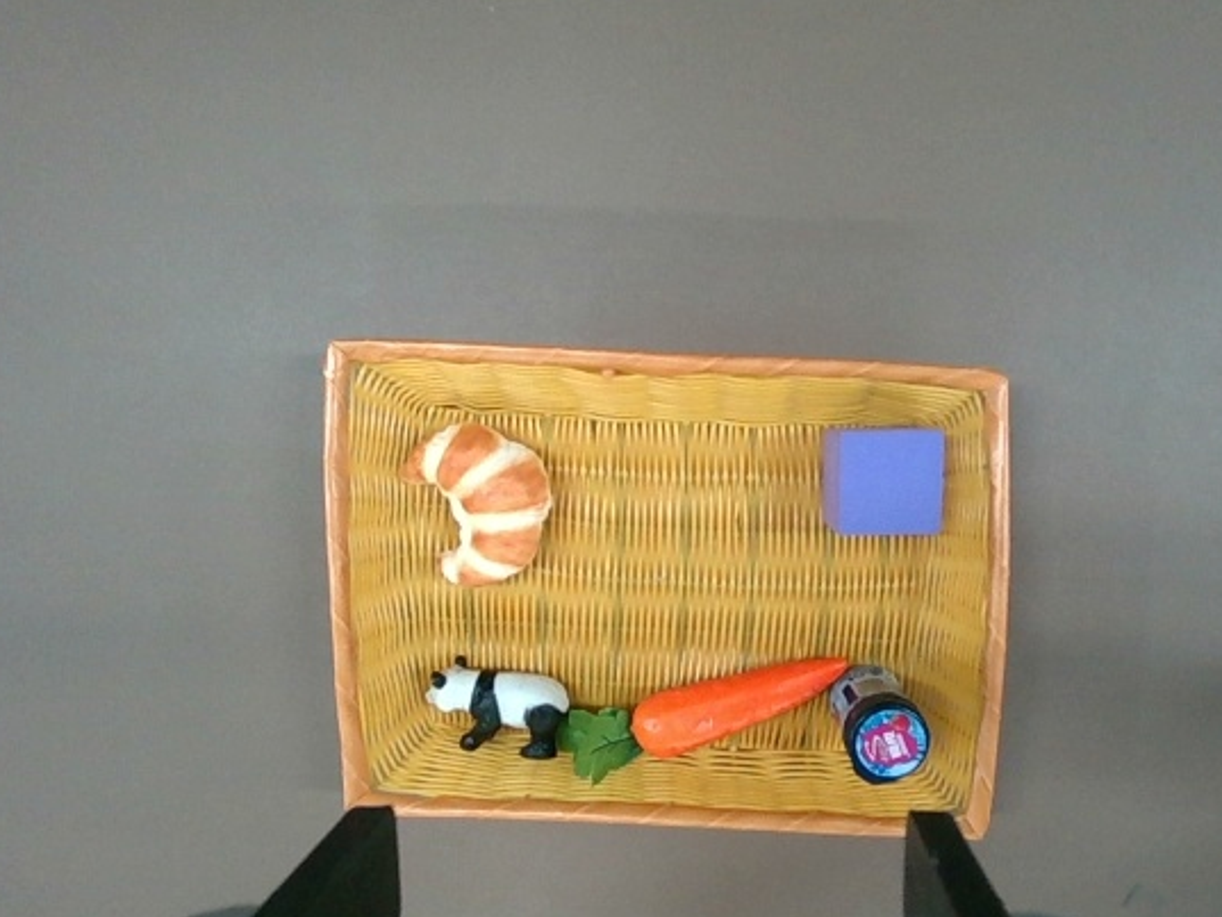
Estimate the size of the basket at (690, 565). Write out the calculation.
True size ≈ 39.7 cm
Edges: (331, 574), (1004, 604)
Size in the image = √((1004 − 331)² + (604 − 574)²) = 674 px
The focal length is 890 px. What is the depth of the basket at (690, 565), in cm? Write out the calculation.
Depth = focal length × true size ÷ size in the image = 890 × 39.7 ÷ 674 = 52.4 cm
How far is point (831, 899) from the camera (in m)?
0.61
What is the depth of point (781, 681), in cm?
56.9
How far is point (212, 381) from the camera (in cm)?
56.7
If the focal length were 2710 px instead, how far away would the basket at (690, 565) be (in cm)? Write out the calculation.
Depth = focal length × true size ÷ size in the image = 2710 × 39.7 ÷ 674 = 159.6 cm
